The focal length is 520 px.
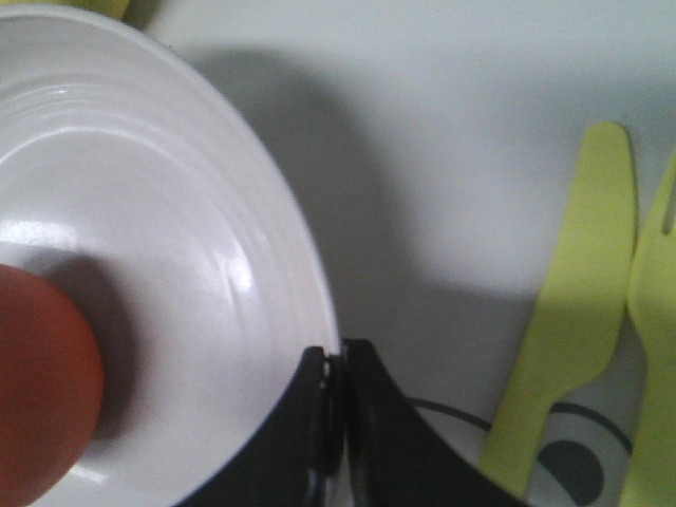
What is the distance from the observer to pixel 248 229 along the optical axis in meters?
0.14

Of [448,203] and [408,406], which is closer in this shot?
[408,406]

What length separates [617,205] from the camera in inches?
5.74

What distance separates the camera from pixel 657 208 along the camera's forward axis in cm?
14.2

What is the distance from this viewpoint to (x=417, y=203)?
169 mm

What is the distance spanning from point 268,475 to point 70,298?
0.13 meters

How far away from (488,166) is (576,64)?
0.131 ft

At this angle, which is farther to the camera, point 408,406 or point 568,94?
point 568,94

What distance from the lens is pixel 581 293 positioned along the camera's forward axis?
0.14 metres

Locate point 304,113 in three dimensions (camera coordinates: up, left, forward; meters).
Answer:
(0.046, 0.011, 0.189)

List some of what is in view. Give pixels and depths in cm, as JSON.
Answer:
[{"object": "orange", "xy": [43, 391], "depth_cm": 14.3}, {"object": "plate", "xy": [190, 242], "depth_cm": 15.7}]

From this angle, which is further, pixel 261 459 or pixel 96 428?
pixel 96 428

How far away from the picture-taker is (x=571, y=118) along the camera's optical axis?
158 millimetres

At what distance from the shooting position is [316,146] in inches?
7.30

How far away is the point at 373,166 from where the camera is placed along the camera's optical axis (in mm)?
177

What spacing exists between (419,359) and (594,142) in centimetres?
8.2

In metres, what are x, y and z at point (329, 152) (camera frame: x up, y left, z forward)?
(0.031, 0.002, 0.183)

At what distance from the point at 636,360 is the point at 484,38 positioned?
10.8cm
